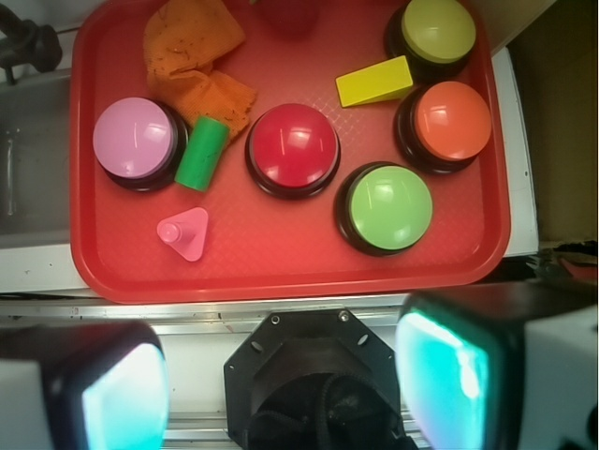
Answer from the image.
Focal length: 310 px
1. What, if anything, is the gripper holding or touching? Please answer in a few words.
Nothing; the gripper is empty.
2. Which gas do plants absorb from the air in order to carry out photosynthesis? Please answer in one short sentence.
Plants absorb carbon dioxide from the air for photosynthesis.
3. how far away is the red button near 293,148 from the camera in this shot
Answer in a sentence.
From the lens, the red button near 293,148 is about 263 mm away.
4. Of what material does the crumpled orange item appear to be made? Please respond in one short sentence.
It appears to be made of fabric.
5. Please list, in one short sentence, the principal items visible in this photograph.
The photograph shows several domed push buttons, an orange cloth, a green cylinder, a yellow block and a pink triangular piece on a red tray, with parts of a gripper below.
